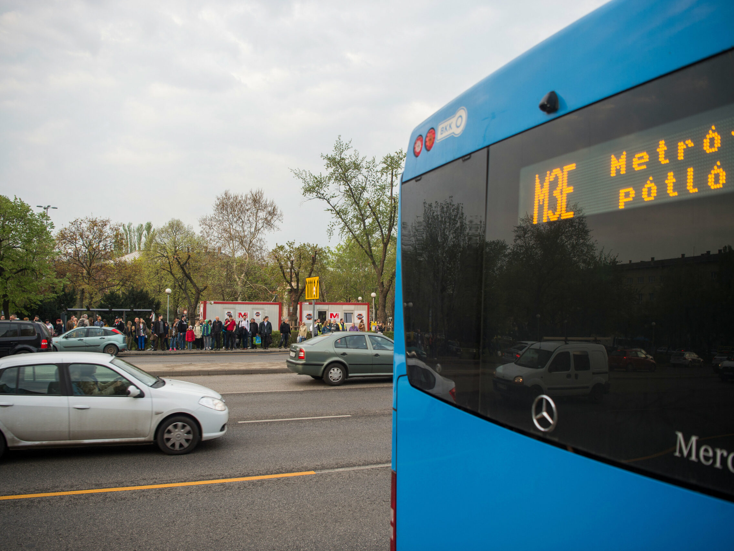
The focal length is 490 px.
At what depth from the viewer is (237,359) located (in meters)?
21.6

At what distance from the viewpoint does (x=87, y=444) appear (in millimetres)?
6586

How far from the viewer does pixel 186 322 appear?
89.2 feet

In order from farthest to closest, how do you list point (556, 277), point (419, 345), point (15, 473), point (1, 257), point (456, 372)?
1. point (1, 257)
2. point (15, 473)
3. point (419, 345)
4. point (456, 372)
5. point (556, 277)

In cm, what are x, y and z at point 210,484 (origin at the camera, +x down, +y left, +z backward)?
(234, 175, -553)

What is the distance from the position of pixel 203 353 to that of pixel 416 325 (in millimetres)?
23909

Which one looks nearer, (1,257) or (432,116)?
(432,116)

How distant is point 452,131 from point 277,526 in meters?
3.73

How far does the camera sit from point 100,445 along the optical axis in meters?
6.92

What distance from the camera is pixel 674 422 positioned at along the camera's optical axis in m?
1.36

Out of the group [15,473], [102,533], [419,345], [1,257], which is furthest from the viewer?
[1,257]

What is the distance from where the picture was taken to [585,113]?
5.77ft

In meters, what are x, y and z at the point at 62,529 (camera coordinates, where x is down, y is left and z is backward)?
(2.24, 2.69, -4.36)

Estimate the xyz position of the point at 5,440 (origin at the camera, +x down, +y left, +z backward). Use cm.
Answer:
(206, 452, -618)

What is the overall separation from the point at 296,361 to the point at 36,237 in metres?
33.9

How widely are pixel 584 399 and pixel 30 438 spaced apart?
6.97 metres

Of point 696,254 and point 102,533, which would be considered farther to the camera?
point 102,533

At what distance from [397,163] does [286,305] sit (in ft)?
129

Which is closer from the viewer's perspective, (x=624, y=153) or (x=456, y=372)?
(x=624, y=153)

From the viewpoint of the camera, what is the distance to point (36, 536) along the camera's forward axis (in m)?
4.22

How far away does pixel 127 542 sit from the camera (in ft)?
13.6

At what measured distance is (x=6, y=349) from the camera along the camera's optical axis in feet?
58.2

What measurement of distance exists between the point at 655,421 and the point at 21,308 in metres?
45.2
